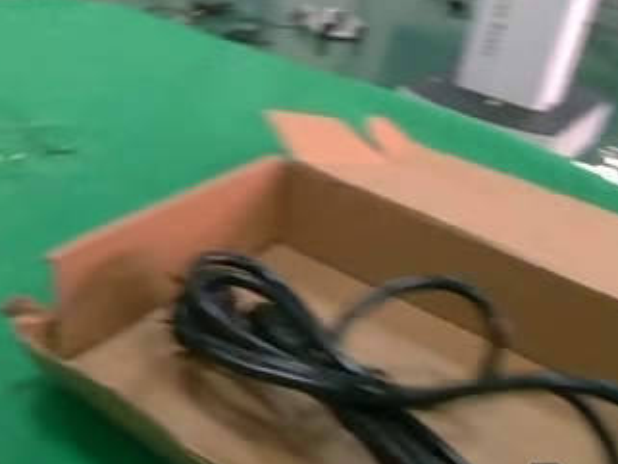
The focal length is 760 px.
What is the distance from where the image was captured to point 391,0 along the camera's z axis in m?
5.094

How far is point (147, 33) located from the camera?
31.59 inches

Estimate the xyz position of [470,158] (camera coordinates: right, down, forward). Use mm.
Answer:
(131, -61, 640)

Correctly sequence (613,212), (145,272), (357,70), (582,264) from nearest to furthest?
(145,272) < (582,264) < (613,212) < (357,70)

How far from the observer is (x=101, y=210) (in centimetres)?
45.3

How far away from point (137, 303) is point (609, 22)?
18.762 feet

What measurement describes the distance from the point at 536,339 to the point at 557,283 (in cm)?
3.3

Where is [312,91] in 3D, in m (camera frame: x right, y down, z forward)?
(0.003, -0.135, 0.724)

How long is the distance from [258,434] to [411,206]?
15.6cm

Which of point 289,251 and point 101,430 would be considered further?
point 289,251

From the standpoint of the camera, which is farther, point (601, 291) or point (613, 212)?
point (613, 212)

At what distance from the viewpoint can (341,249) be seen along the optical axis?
0.439 m

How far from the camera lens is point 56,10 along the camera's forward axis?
0.831m

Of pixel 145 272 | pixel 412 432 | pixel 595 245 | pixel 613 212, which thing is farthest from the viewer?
pixel 613 212

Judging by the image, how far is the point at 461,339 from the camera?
0.410 meters

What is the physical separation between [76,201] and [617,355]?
0.308 meters

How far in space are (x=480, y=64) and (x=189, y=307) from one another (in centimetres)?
233.0

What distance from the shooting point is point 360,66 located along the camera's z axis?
3.723 metres

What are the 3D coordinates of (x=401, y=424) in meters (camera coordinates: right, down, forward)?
(0.032, 0.069, 0.285)

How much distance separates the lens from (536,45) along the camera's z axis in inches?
94.24

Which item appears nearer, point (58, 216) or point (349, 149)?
point (58, 216)

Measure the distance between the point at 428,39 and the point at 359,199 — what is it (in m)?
4.145

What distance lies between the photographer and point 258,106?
0.663 meters
